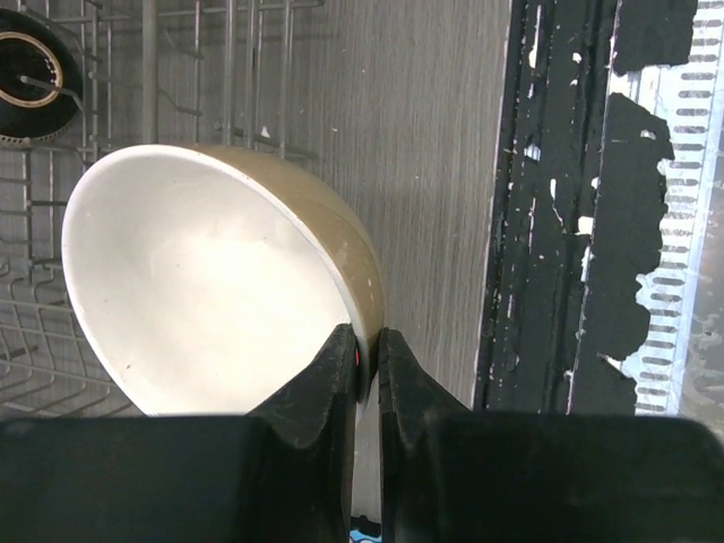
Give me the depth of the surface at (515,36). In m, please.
Maybe 0.340 m.
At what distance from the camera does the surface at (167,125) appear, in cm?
44.5 cm.
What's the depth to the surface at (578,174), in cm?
Estimated at 33.4 cm.
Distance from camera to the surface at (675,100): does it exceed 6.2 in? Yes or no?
Yes
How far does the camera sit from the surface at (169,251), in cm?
That's 18.8 cm.
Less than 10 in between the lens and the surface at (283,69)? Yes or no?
No
